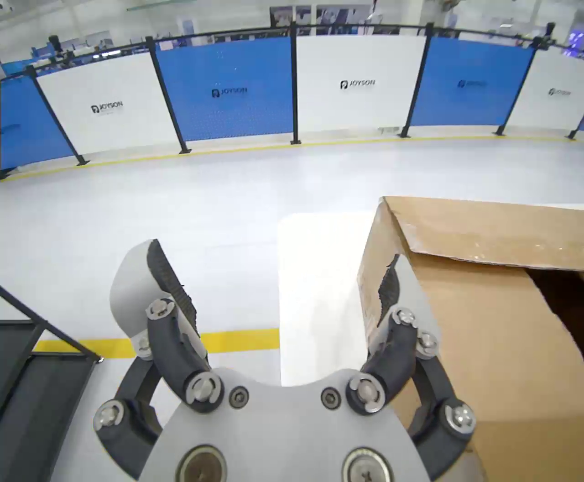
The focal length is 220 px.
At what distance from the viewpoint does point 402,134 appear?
271.9 centimetres

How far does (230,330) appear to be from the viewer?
1034mm

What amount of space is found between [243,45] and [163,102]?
109.6 cm

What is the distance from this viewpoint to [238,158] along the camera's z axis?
8.221 ft

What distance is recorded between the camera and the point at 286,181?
2038 mm

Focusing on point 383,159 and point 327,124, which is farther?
point 327,124

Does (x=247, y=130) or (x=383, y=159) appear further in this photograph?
(x=247, y=130)

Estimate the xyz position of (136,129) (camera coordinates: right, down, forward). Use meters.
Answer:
(-1.805, -1.419, 2.564)

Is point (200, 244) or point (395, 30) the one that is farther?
point (395, 30)

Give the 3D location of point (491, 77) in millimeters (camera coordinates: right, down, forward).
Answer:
(2459, -1998, 2311)

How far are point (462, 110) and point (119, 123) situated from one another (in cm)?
422.4

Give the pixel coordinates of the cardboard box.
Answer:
[479, 328]

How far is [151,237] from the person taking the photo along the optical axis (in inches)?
61.18

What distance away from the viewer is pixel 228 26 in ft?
10.130

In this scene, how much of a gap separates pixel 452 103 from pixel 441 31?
79.9cm

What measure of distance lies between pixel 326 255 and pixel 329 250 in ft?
0.050

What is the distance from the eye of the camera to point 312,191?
6.213ft

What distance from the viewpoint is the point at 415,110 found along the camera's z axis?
2.580m
